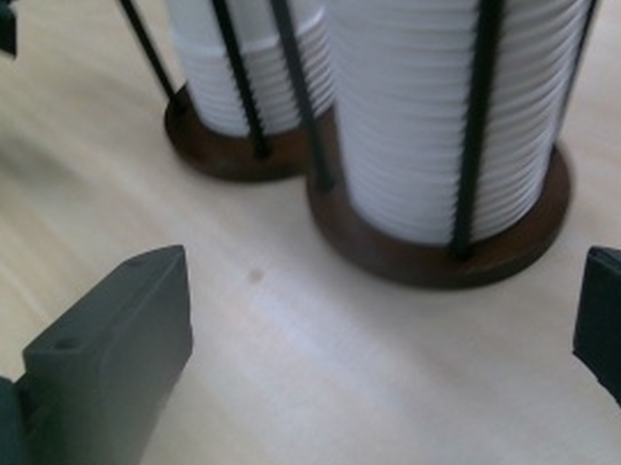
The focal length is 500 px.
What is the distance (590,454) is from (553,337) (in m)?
0.037

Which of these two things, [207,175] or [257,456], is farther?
[207,175]

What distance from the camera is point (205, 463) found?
5.95 inches

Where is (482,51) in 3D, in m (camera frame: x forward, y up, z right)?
(0.113, 0.042, 0.040)

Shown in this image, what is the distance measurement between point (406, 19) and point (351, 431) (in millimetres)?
116

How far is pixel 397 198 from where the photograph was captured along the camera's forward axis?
166 millimetres

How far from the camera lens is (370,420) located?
0.151 m

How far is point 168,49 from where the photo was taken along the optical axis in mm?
338

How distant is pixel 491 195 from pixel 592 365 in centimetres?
7.9

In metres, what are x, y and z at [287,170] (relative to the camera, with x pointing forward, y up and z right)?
(0.226, 0.028, -0.010)

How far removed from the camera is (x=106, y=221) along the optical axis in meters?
0.233

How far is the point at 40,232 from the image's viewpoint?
23.6cm

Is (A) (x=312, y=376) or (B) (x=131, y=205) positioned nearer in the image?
(A) (x=312, y=376)

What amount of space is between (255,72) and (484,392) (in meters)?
0.152

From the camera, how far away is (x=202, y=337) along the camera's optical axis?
18.2cm

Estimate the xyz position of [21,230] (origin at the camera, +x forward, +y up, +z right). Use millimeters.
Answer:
(240, 1, -134)

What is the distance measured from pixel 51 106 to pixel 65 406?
295 mm

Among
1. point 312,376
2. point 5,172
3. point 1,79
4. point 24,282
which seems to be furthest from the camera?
point 1,79

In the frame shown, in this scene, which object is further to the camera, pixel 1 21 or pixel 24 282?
pixel 1 21

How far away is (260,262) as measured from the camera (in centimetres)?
20.1

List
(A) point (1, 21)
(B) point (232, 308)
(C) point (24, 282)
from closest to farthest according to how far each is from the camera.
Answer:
(B) point (232, 308)
(C) point (24, 282)
(A) point (1, 21)

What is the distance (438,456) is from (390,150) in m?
0.091

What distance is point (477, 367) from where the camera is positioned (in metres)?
0.155
